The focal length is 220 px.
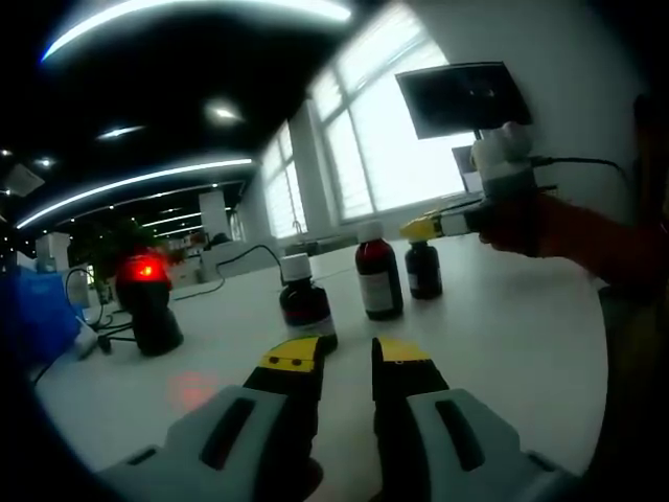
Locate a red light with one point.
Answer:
[145,300]

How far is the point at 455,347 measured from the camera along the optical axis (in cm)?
16.7

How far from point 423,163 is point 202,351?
1713 mm

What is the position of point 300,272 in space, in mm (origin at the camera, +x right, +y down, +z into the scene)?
(-41, 25, 200)

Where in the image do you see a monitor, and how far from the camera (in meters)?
[463, 96], 0.862 meters

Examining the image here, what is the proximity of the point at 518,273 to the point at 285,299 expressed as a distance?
32.9 cm

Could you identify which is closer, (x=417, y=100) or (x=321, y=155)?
(x=417, y=100)

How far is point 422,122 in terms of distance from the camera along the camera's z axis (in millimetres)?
952

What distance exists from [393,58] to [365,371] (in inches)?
84.68

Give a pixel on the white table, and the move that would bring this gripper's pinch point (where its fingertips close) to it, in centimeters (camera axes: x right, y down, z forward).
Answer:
[512,335], offset (15.2, 3.0, 2.0)

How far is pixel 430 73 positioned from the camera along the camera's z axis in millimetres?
869

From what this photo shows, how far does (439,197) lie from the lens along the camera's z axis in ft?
4.974

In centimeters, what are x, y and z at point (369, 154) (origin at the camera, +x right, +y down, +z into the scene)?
(22.3, -83.1, 192.5)

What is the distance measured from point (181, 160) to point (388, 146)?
10.957 feet

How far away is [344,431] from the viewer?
0.104m

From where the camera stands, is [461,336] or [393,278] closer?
[461,336]

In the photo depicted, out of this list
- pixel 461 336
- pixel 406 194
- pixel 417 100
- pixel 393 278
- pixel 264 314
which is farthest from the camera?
pixel 406 194

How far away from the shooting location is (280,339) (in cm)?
25.9

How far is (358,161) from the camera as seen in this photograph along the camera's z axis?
204.0 cm

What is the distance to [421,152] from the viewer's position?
5.029 ft
